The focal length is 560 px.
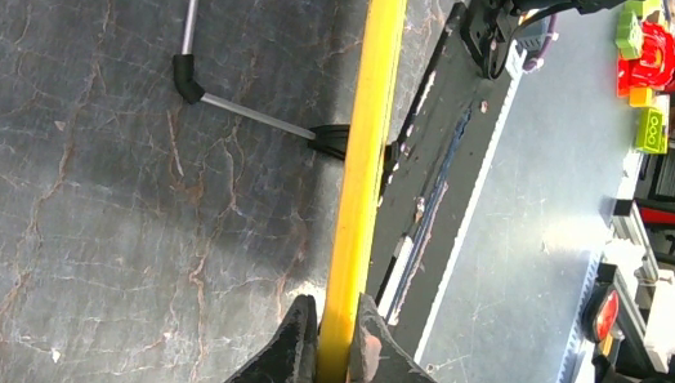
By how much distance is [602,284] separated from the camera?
80.6 cm

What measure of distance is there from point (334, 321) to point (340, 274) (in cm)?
1.2

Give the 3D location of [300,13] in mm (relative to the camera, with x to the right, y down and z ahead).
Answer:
(-23, -112, 363)

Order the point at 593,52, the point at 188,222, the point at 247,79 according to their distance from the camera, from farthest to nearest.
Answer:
the point at 593,52 → the point at 247,79 → the point at 188,222

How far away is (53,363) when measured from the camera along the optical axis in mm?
253

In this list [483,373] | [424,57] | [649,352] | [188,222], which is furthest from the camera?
[649,352]

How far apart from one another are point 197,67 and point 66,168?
90 millimetres

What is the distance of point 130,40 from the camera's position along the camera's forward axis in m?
0.279

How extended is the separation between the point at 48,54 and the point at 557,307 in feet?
2.133

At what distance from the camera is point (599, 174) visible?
80.3 centimetres

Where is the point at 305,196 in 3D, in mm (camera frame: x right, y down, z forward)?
(-21, 4, 371)

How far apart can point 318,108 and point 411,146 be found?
0.360 ft

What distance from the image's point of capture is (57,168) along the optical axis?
0.254m

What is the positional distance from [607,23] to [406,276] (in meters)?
0.555

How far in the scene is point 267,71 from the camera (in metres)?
0.344

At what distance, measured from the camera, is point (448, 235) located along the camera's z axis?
0.502 meters

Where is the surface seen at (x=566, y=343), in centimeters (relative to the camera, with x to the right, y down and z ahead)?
(31.2, 20.8, 74.3)

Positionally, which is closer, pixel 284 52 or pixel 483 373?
pixel 284 52

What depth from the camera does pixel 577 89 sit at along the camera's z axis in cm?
72.1

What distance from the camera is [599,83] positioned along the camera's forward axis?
0.781m

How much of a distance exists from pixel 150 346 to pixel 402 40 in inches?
11.52

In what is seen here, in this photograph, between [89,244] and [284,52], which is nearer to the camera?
[89,244]

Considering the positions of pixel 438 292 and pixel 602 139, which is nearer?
pixel 438 292
